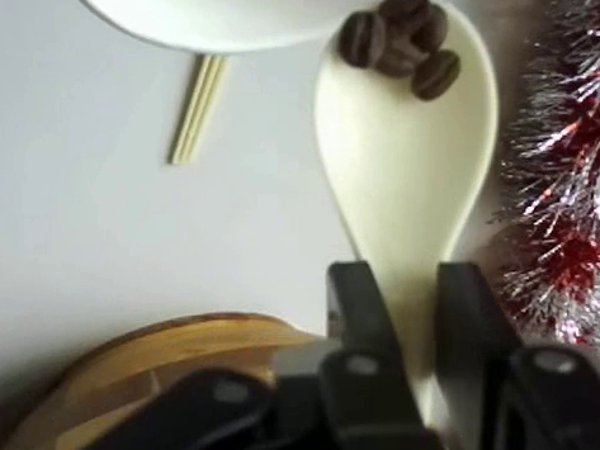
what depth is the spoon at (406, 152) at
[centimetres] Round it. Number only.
17

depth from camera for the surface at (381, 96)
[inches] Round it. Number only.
7

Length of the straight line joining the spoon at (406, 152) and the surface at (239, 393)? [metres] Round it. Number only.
0.07

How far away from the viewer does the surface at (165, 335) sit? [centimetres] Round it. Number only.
53

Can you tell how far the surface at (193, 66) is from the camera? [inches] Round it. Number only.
15

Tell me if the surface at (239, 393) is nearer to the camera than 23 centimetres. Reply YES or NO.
YES

